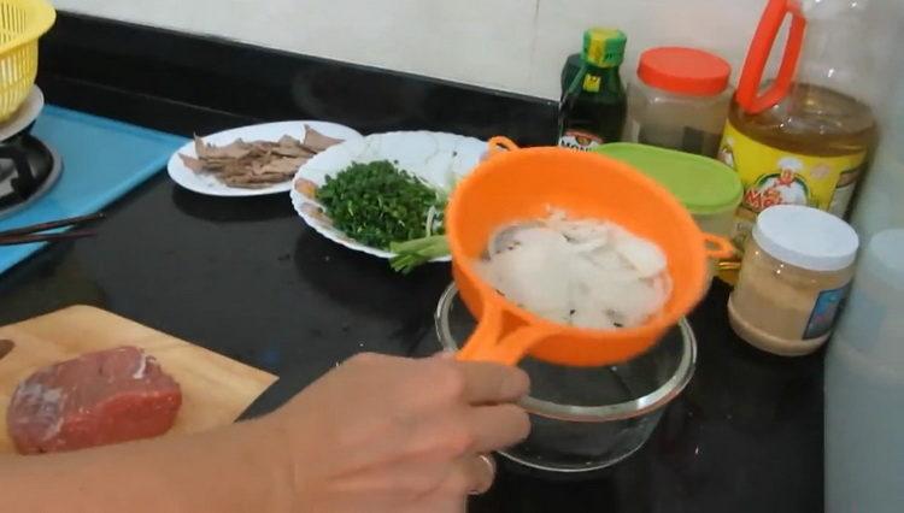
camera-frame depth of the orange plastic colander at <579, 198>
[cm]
107.6
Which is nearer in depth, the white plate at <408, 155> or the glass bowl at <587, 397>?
glass bowl
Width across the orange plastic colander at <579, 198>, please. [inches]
8.3
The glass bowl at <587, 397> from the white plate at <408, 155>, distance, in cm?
38.7
